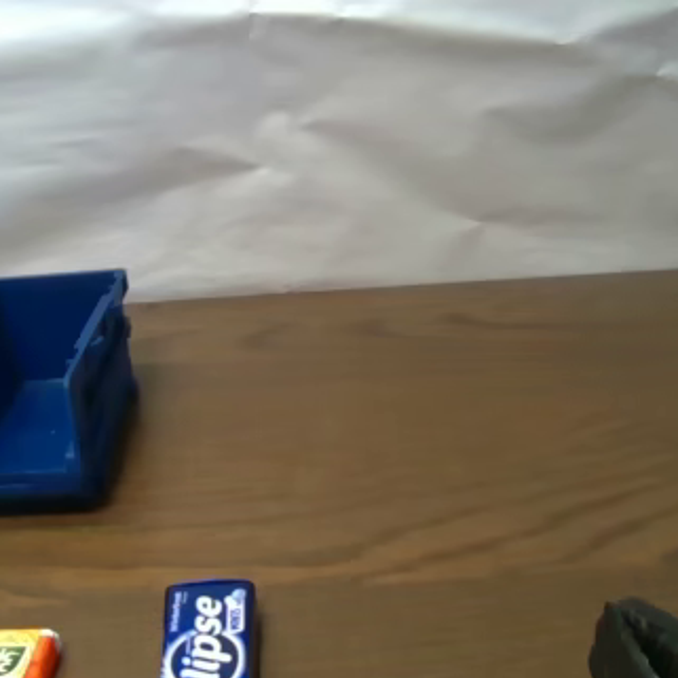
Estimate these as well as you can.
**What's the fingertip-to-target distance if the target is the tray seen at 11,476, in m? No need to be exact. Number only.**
0.29

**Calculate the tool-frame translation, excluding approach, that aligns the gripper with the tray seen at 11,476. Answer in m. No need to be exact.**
left: 0.14; down: 0.13

